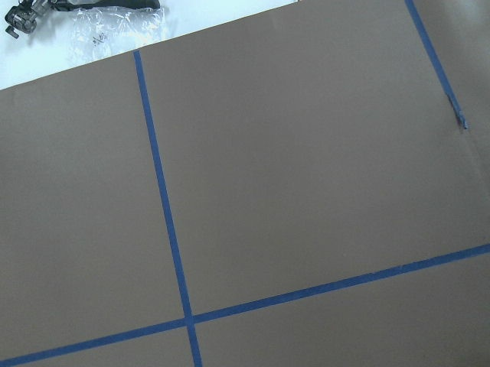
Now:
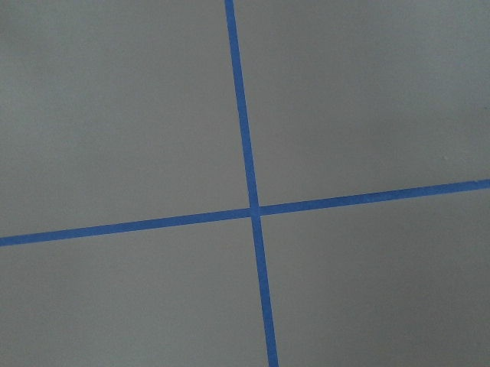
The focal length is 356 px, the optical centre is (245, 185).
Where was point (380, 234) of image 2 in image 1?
[297, 329]
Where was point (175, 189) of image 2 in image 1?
[121, 307]
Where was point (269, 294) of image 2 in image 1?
out of view
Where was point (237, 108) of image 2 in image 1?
[167, 231]
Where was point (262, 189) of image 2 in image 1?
[193, 299]
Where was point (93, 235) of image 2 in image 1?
[54, 356]
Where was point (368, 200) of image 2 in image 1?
[284, 300]
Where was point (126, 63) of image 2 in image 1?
[75, 203]
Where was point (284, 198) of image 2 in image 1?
[213, 306]
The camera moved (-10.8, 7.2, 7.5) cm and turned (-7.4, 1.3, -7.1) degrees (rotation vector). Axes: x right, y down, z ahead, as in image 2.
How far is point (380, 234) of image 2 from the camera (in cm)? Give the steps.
In image 1: (297, 329)
Lens distortion: small
With the camera's turn undone = (297, 329) rotated by (7.4, -1.3, 7.1) degrees = (272, 282)
Disparity in x = 272 − 380 = -108 px
Pixels from centre = 272 − 245 = 27 px
Depth = (focal length × move right − pixels from centre × move ahead) / disparity = (356 × (-10.8) − 27 × 7.5) / (-108) = (-3844.8 − 202.5) / (-108) = -4047.3 / (-108) = 37.5 cm
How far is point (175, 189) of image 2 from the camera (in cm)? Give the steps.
In image 1: (121, 307)
Lens distortion: small
With the camera's turn undone = (121, 307) rotated by (7.4, -1.3, 7.1) degrees = (105, 242)
Disparity in x = 105 − 175 = -70 px
Pixels from centre = 105 − 245 = -140 px
Depth = (focal length × move right − pixels from centre × move ahead) / disparity = (356 × (-10.8) − (-140) × 7.5) / (-70) = (-3844.8 − (-1050)) / (-70) = -2794.8 / (-70) = 39.9 cm
